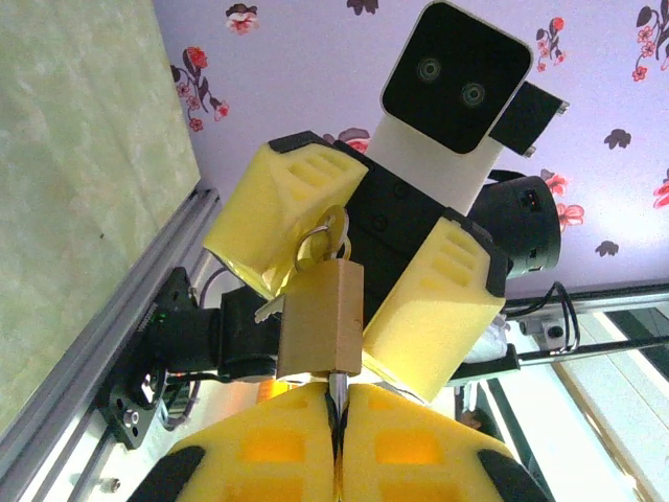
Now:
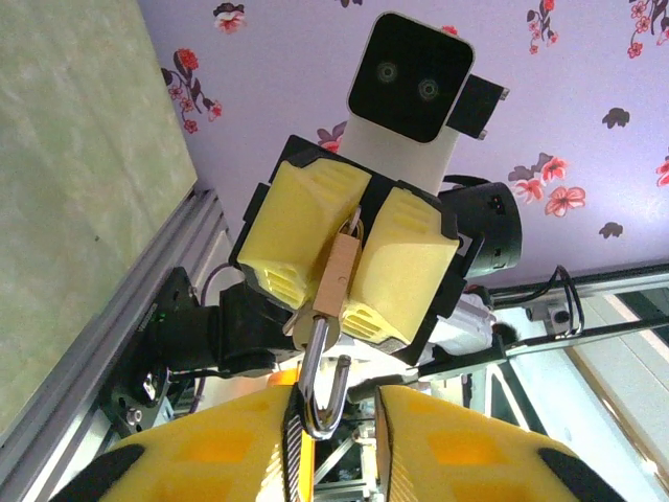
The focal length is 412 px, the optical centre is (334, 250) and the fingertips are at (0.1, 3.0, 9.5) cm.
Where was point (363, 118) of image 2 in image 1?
[397, 118]
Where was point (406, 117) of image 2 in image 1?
[444, 123]
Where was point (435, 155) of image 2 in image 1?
[472, 169]
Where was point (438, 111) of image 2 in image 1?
[482, 119]
